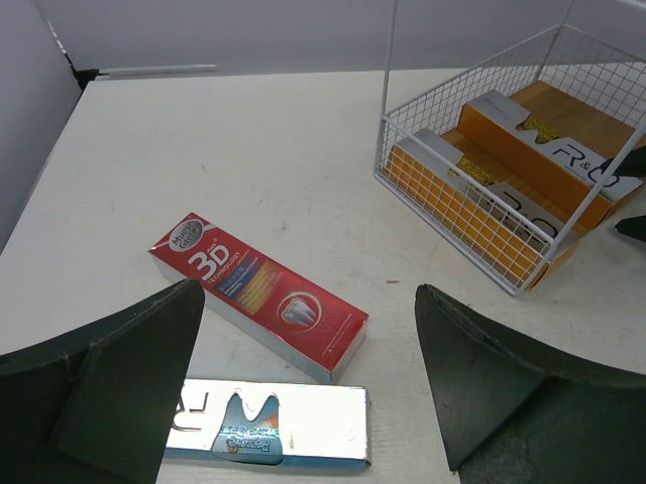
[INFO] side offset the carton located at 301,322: 0.4 inches to the left.
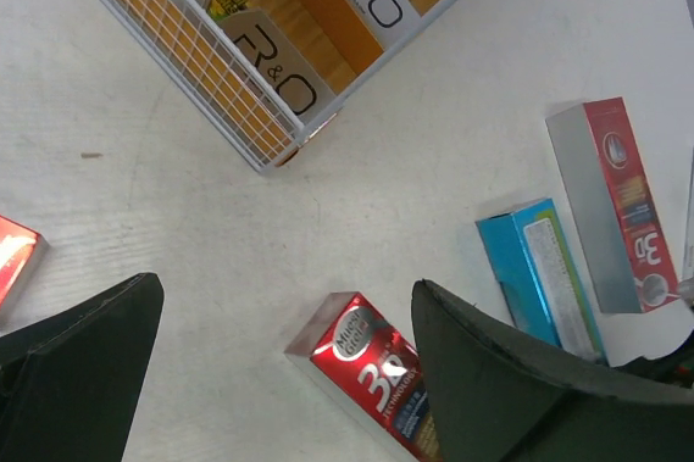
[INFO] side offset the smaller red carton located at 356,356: 1.6 inches to the right.
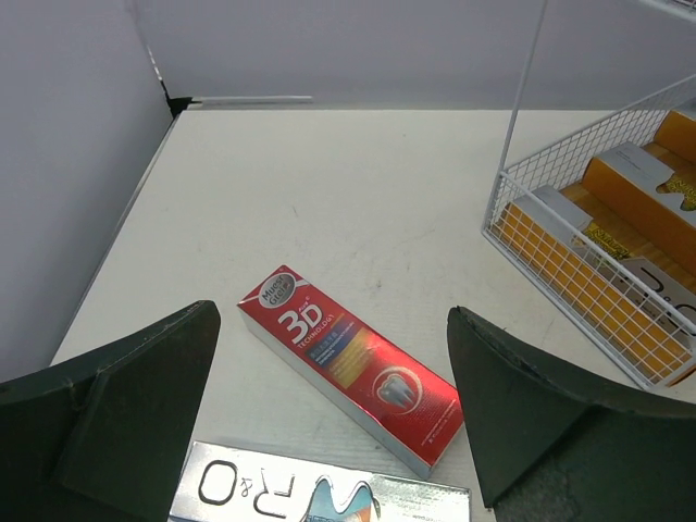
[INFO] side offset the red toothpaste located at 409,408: 1.9 inches to the right.
